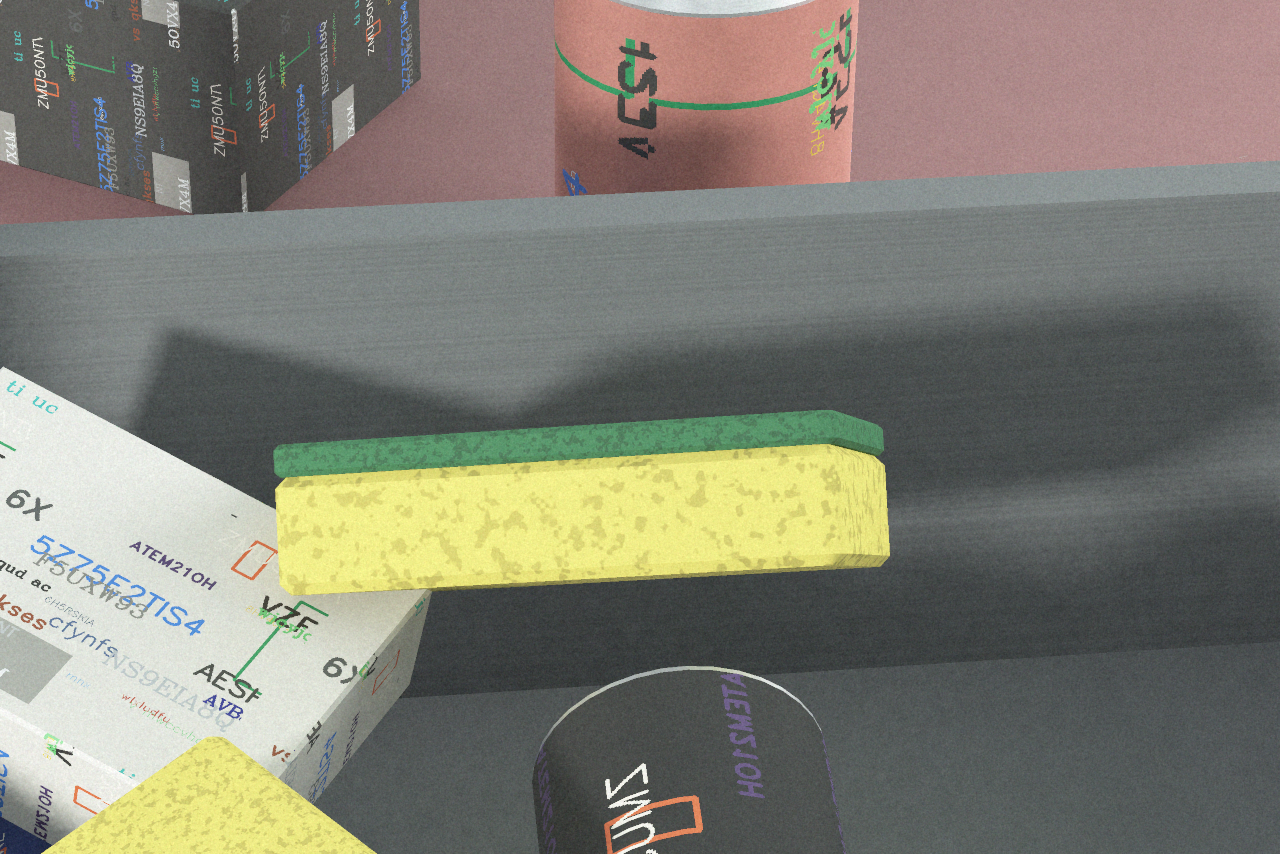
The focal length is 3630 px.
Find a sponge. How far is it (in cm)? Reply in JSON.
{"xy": [582, 504], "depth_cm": 64.8}
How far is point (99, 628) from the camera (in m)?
0.650
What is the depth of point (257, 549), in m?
0.672
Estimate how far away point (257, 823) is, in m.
0.590
